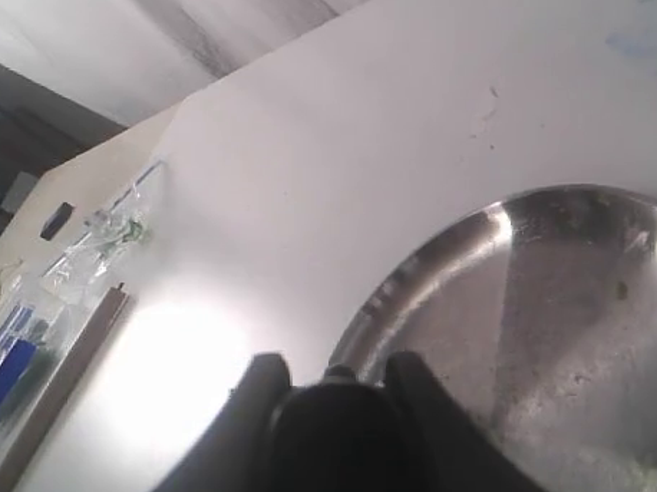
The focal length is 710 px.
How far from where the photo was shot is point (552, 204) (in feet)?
1.354

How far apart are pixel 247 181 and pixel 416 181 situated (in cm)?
32.0

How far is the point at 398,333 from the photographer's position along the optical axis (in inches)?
17.74

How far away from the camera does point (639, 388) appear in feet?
1.018

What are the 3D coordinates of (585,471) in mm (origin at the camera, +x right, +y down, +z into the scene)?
(108, 94, 304)

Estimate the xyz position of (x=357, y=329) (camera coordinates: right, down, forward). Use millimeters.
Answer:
(20, 56, 474)

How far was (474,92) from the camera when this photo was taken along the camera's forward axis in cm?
57.3

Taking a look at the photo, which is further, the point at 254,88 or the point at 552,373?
the point at 254,88

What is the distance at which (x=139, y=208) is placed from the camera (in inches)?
43.30

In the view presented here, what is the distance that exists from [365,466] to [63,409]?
2.667 feet

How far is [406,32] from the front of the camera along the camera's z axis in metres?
0.747

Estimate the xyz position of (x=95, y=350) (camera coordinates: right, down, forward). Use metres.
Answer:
(-0.287, 0.129, 0.872)

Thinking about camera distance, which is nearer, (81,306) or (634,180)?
(634,180)

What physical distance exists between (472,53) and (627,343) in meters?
0.356

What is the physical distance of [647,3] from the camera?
47.8cm

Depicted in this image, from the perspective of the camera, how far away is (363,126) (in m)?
0.686

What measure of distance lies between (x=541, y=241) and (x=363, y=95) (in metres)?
0.369

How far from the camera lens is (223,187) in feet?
2.889

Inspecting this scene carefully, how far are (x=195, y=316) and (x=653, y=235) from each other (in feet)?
1.530

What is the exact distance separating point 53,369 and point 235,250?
0.324 m

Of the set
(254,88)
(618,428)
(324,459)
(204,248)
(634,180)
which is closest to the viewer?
(324,459)

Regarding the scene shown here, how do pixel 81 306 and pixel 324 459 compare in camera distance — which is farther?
pixel 81 306

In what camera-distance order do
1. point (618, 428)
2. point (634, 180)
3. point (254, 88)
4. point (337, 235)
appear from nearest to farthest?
point (618, 428) < point (634, 180) < point (337, 235) < point (254, 88)
